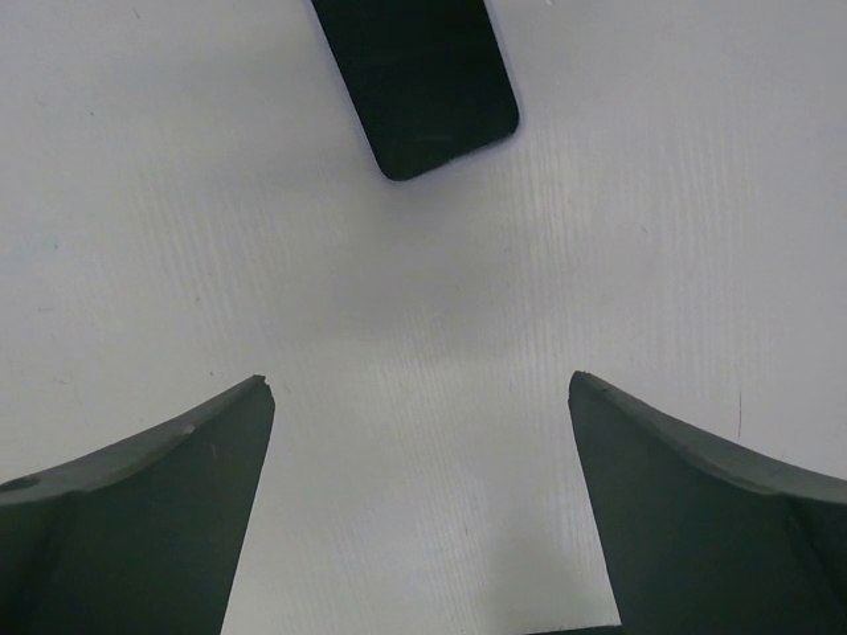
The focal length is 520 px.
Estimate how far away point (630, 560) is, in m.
0.106
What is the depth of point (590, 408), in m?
0.131
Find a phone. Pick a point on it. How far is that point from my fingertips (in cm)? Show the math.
Where the fingertips would meet: at (420, 385), depth: about 14.9 cm
Phone: at (421, 66), depth: about 22.7 cm
Ahead = object depth - fingertip depth = 22.7 - 14.9 = 7.8 cm
Right of the fingertips: about 0.0 cm
Down from the fingertips: about -13.1 cm
Straight-line distance = sqrt(ahead^2 + right^2 + down^2) = sqrt(7.8^2 + 0.0^2 + (-13.1)^2) = 15.2 cm
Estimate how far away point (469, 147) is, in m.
0.238
